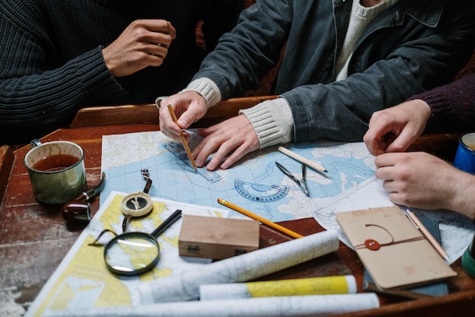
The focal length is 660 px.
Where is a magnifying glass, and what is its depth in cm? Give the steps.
Location: (136, 250)
Edges: (108, 269), (180, 216)
Span in pixels = √((180 - 108)² + (269 - 216)²) = 89 px
Actual span ≈ 15.1 cm
Distance = focal length × actual span / span in pixels = 660 × 15.1 / 89 = 112.0 cm
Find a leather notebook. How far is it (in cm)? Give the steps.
Location: (392, 248)
Edges: (341, 212), (443, 279)
Span in pixels = √((443 - 341)² + (279 - 212)²) = 122 px
Actual span ≈ 20.7 cm
Distance = focal length × actual span / span in pixels = 660 × 20.7 / 122 = 112.0 cm
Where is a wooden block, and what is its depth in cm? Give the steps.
Location: (217, 237)
Edges: (178, 237), (258, 236)
Span in pixels = √((258 - 178)² + (237 - 236)²) = 80 px
Actual span ≈ 13.6 cm
Distance = focal length × actual span / span in pixels = 660 × 13.6 / 80 = 112.2 cm
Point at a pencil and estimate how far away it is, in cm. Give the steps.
Location: (259, 218)
Edges: (217, 200), (302, 237)
Span in pixels = √((302 - 217)² + (237 - 200)²) = 93 px
Actual span ≈ 16.5 cm
Distance = focal length × actual span / span in pixels = 660 × 16.5 / 93 = 117.1 cm
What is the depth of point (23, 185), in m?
1.272
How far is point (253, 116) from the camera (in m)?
1.439
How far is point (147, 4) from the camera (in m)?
1.712
